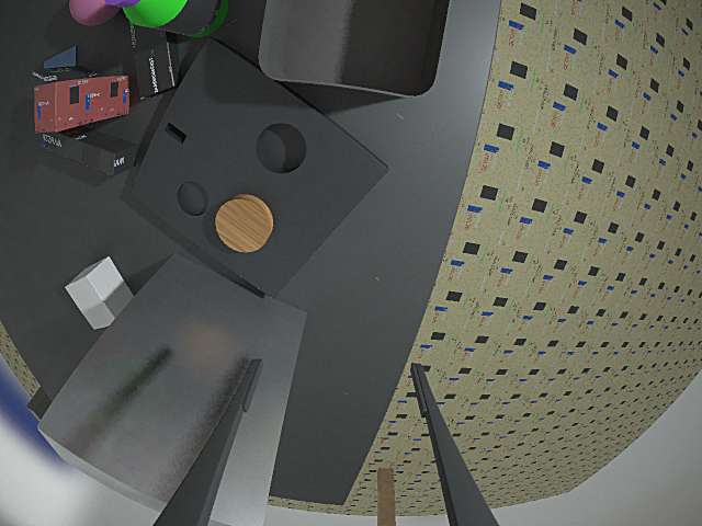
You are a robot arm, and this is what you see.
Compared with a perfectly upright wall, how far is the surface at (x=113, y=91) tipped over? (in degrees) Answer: 0
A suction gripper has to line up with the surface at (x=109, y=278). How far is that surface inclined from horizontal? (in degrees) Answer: 90
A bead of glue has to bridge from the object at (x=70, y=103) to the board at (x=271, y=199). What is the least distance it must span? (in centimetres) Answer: 5
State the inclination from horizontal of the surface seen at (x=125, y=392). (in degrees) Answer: 90
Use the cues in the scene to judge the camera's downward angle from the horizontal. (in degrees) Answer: 60
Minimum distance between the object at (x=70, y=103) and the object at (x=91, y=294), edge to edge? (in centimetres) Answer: 18
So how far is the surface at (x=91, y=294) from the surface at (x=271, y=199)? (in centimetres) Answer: 26
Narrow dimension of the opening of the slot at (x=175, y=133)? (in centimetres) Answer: 1
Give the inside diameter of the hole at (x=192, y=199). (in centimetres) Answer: 3
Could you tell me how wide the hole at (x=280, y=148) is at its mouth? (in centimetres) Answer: 4
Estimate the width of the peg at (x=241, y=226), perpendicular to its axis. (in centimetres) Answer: 5
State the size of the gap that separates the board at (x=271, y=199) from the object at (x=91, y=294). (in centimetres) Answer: 12
